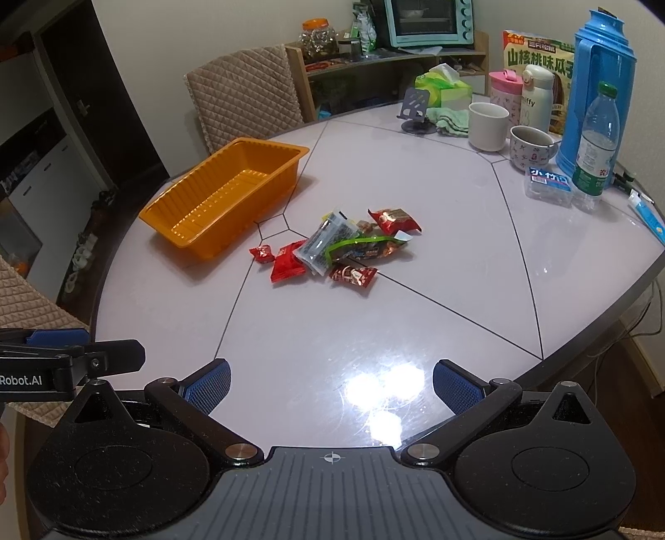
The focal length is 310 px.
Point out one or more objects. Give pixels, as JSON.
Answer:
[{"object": "water bottle", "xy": [595, 146]}, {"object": "blue thermos", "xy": [605, 61]}]

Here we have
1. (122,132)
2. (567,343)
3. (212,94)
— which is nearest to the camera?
(567,343)

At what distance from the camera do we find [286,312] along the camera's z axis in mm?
380

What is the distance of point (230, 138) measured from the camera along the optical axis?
1.189 meters

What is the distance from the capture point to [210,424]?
65 millimetres

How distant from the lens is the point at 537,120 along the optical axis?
0.459 meters

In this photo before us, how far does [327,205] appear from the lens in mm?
497

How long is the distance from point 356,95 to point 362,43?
1.060 feet

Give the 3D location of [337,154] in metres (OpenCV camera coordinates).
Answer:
(0.009, -0.275, 0.603)

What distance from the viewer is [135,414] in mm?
74

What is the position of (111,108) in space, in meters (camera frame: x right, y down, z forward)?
(-2.102, -1.691, 2.005)

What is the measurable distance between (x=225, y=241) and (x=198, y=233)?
7.1cm

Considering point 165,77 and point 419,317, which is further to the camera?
point 165,77

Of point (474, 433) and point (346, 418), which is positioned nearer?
point (474, 433)

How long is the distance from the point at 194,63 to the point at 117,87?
177.0cm

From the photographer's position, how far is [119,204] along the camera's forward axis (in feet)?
7.744

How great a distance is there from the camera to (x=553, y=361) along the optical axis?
0.901 ft

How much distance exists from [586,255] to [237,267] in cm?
52.9
